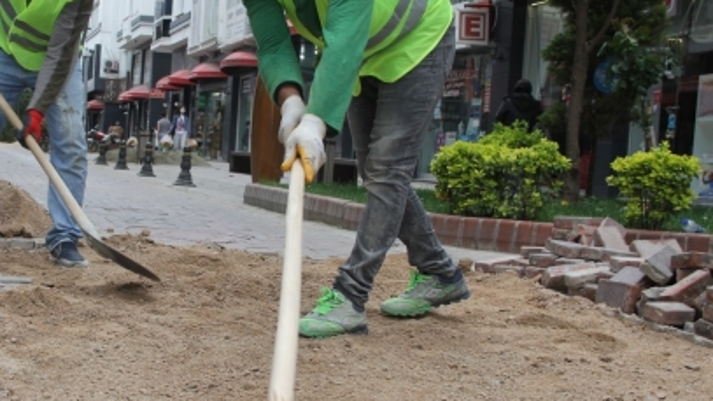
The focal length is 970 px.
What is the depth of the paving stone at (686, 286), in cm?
409.4
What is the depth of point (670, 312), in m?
3.955
